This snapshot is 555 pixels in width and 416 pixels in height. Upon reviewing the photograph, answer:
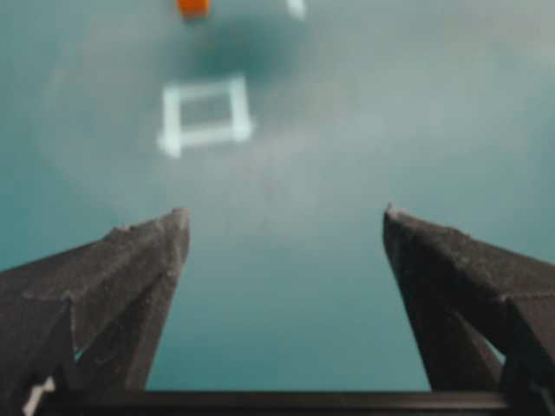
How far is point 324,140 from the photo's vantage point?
39.0 cm

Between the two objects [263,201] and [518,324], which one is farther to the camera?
[263,201]

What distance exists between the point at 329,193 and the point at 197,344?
130 millimetres

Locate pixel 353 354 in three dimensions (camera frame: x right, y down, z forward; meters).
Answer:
(0.049, 0.085, 0.313)

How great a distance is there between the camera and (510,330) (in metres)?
0.091

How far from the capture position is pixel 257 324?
324 millimetres

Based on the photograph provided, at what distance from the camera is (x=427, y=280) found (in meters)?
0.130

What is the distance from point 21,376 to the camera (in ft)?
0.272

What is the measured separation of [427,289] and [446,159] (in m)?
0.255

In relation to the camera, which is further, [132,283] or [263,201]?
[263,201]

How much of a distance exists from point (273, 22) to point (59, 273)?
39.3cm

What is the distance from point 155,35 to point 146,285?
37.9cm

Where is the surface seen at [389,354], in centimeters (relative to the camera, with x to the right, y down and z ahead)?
(6.9, 8.5, 31.1)

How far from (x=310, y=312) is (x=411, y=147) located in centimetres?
13.9

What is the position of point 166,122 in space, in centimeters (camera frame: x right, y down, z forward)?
(-7.6, -6.1, 41.3)

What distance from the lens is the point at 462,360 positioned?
126mm

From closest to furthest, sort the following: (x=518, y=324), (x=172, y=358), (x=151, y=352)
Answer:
(x=518, y=324) < (x=151, y=352) < (x=172, y=358)

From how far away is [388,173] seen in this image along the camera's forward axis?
14.66 inches

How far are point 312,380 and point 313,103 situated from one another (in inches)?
7.95

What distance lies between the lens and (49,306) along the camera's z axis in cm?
9.3

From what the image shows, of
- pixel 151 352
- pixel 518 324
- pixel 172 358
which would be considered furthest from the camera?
pixel 172 358

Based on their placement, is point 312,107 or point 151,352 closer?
point 151,352

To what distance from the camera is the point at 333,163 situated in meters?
0.379
